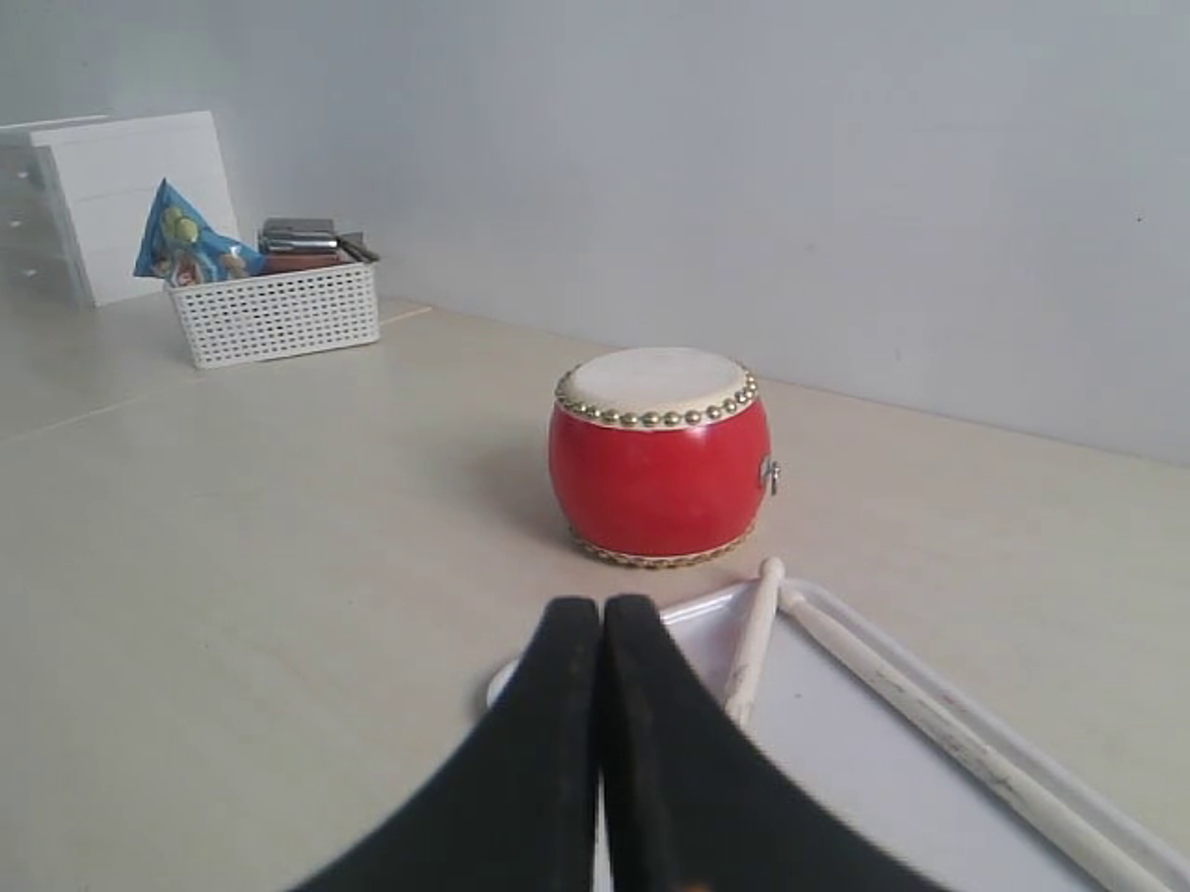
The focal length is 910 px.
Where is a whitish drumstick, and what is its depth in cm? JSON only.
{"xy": [1018, 788], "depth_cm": 37.1}
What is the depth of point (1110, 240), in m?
0.609
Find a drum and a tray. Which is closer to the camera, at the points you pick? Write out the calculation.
Drum: pixel (662, 469), depth ≈ 51.7 cm
Tray: pixel (832, 734), depth ≈ 41.2 cm
Comparison: 41.2 < 51.7
Closer: tray
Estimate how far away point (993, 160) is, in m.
0.642
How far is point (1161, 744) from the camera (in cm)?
40.0
